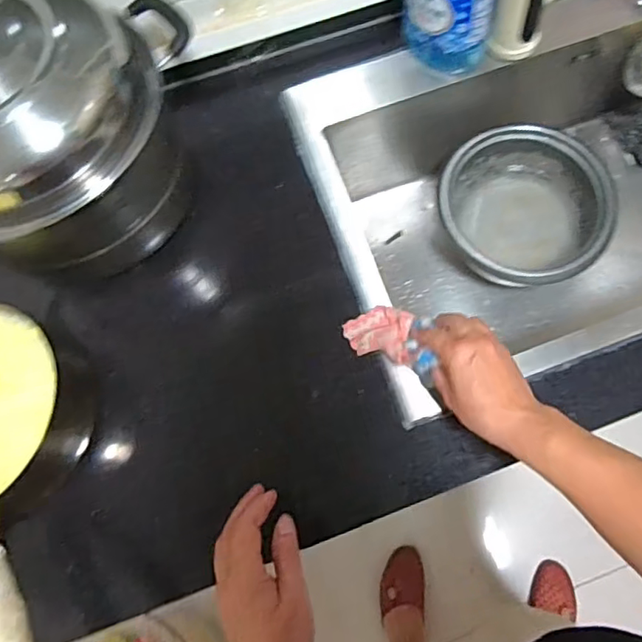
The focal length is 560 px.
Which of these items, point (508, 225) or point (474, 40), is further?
point (508, 225)

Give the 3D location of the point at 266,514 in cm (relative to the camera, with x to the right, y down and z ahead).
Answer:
(-4.0, 14.9, 47.5)

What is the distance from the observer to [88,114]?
497 millimetres

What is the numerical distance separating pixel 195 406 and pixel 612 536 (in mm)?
459

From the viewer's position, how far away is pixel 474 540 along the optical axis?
116.3 centimetres

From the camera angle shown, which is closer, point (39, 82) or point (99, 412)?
point (39, 82)

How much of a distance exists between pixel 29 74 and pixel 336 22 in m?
0.394

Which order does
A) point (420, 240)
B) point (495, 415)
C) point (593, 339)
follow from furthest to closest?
point (420, 240), point (593, 339), point (495, 415)

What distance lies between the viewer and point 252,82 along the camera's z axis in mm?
724

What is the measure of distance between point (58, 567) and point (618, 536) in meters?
0.515

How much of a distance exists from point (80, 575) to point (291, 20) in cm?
66.7

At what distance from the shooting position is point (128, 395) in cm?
66.3

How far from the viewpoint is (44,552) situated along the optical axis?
23.79 inches

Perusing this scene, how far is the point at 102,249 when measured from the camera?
603mm

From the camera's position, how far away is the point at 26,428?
0.535 meters

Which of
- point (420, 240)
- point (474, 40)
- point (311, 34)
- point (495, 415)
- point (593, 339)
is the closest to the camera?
point (495, 415)

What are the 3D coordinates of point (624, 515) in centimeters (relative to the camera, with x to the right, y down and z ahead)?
(20.6, 12.9, 37.8)

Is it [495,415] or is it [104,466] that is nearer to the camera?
[495,415]

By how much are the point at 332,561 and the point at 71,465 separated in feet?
2.473

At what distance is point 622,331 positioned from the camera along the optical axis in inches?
21.40

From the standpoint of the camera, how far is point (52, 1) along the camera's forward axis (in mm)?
475

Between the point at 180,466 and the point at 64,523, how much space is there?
12.0cm

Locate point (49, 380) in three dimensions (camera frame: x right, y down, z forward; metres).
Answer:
(-0.240, 0.048, 0.543)
